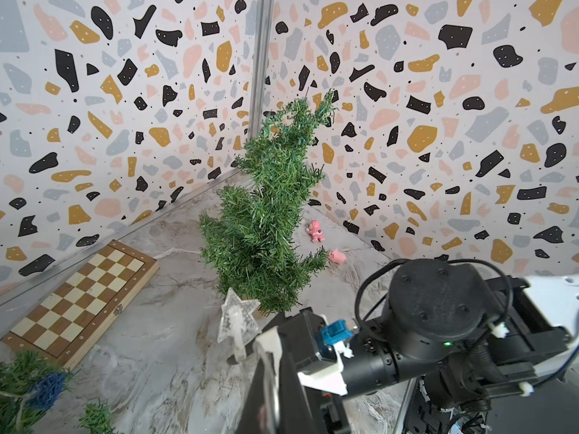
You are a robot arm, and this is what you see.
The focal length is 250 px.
The spot at pixel [167, 183] — depth? Answer in a sentence. The distance between the lens and the spot at pixel [167, 183] is 0.690 m.
What is the distance between the camera and the spot at pixel [501, 120]? Answer in a sentence. Judging by eye, the spot at pixel [501, 120] is 0.518 m from the camera.
What is the depth value of the spot at pixel [265, 409]? Answer in a sentence. The spot at pixel [265, 409] has a depth from the camera of 0.063 m.
How far back from the lens is the spot at pixel [282, 35]? Answer in a sentence. The distance from the camera to the spot at pixel [282, 35] is 0.699 m.
What's the camera's distance to the spot at pixel [183, 234]? Answer in a sentence. The spot at pixel [183, 234] is at a depth of 0.643 m.
the depth at the spot at pixel [484, 209]? Answer in a sentence. The camera depth at the spot at pixel [484, 209] is 0.597 m.
Tell me the distance between the camera and the spot at pixel [74, 133]. Answer in a sentence. Looking through the camera, the spot at pixel [74, 133] is about 0.454 m away.
Can you estimate how far the spot at pixel [167, 183] is from the spot at pixel [183, 234]? Answer in a sentence. The distance of the spot at pixel [183, 234] from the spot at pixel [167, 183] is about 0.154 m.
